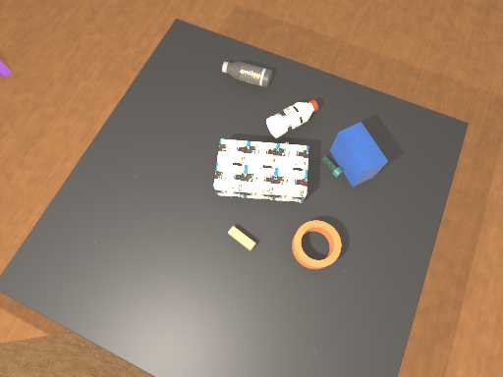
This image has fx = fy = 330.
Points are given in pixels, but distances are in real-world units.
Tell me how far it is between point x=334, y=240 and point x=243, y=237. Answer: 21.3cm
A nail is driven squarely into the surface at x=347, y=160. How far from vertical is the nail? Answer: 90°
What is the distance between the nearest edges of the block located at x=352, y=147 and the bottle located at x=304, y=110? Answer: 9.6cm
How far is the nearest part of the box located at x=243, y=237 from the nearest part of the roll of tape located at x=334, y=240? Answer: 8.8cm
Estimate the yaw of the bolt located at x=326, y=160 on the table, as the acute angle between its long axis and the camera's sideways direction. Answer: 51°
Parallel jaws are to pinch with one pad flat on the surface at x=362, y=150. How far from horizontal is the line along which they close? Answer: 90°
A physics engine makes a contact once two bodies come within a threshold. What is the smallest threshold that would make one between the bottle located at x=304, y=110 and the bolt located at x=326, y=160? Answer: 10.8cm
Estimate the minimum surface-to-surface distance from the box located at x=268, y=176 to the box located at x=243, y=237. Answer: 7.9cm
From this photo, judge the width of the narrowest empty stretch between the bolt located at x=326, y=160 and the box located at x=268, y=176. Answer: 4.3cm
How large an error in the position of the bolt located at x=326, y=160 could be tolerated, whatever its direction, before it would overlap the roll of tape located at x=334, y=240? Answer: 13.5cm
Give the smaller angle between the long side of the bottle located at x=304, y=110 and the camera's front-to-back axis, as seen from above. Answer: 62°
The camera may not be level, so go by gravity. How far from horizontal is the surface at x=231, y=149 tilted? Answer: 0°
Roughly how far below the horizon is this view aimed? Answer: 71°
